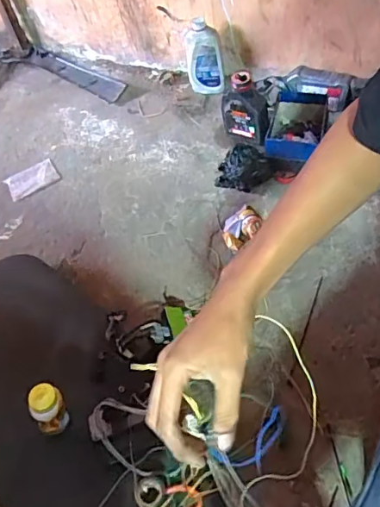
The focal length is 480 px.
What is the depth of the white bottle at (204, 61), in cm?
142.8
